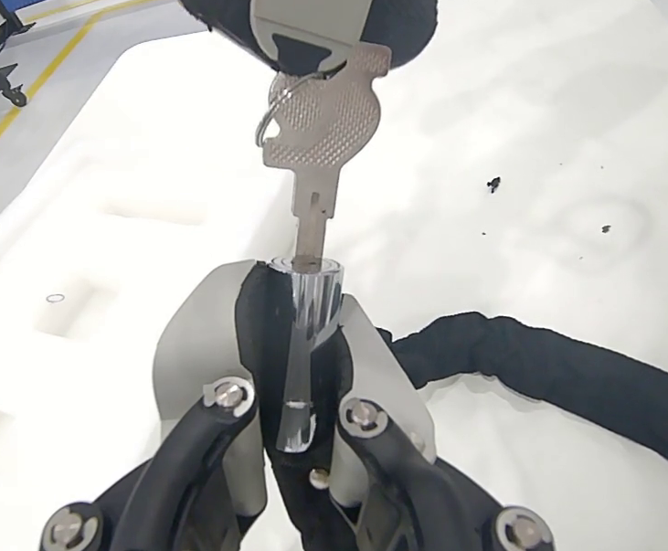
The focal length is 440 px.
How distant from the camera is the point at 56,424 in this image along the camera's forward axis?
0.198m

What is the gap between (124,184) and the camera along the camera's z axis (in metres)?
0.320

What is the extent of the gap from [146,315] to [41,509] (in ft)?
0.344

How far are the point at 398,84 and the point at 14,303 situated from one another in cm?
36.0

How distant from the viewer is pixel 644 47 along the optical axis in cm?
39.8

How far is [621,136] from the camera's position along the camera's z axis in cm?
32.8

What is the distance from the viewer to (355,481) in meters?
0.080

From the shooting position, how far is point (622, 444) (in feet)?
0.642

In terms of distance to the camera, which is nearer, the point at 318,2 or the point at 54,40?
the point at 318,2

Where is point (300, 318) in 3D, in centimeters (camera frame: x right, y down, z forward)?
(-0.8, 1.0, 10.0)

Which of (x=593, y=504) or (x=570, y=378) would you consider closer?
(x=593, y=504)

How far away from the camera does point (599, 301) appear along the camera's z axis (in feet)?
0.801

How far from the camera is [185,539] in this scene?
0.212 feet

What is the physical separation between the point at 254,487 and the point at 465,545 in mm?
43

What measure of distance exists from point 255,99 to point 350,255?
23.3 cm

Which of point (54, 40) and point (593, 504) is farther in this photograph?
point (54, 40)

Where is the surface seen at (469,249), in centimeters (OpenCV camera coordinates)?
(8.4, -1.6, 28.1)

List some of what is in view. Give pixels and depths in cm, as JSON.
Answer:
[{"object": "keyhole", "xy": [308, 262], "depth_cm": 10.6}, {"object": "ribbed silver lock cylinder", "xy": [302, 364], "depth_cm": 10.1}]
